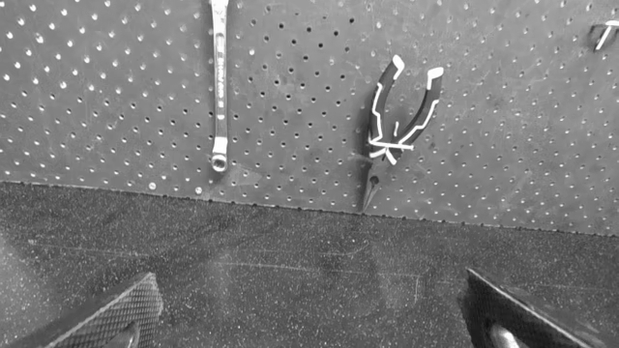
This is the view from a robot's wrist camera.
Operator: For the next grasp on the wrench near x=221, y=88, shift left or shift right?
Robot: left
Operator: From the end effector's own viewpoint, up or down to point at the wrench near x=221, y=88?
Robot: up
